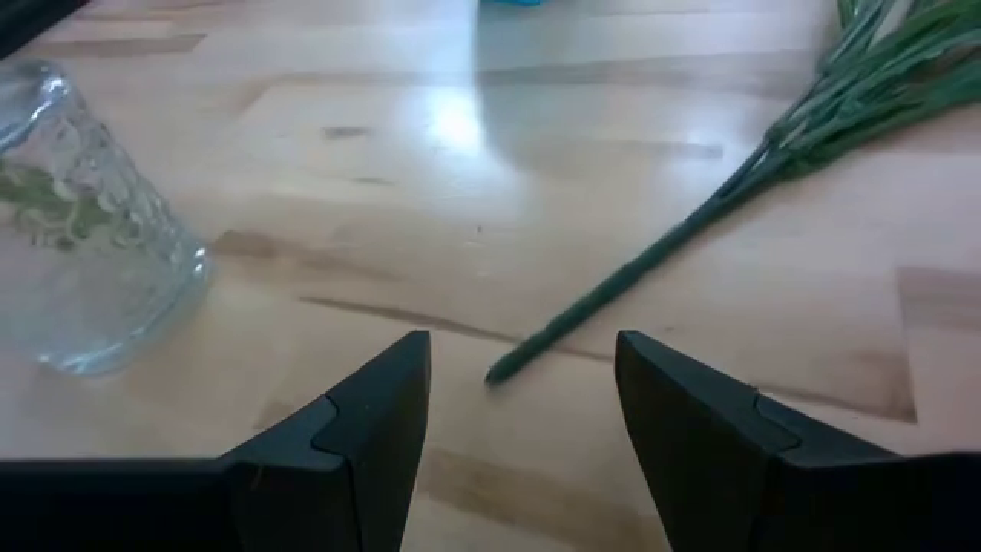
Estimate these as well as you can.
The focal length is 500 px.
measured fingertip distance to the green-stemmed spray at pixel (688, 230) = 0.070 m
